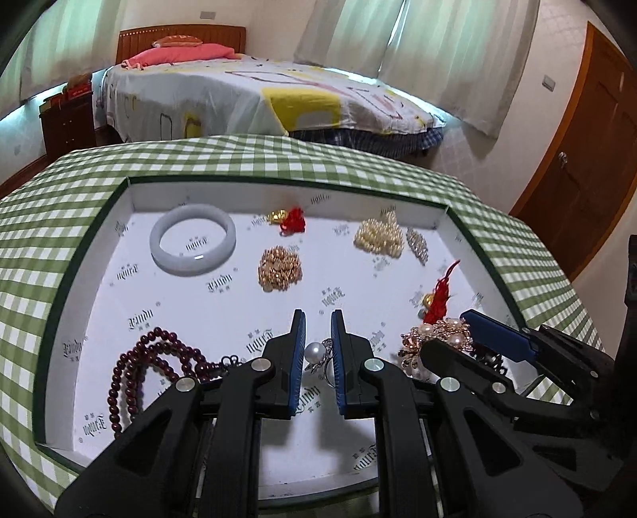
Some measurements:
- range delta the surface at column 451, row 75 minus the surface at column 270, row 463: 94.3 cm
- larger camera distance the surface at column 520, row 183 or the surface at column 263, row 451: the surface at column 520, row 183
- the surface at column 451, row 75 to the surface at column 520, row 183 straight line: 82.7 cm
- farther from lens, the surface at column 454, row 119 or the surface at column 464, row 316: the surface at column 454, row 119
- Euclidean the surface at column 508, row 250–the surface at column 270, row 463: 41.3 cm
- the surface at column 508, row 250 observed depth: 31.0 cm
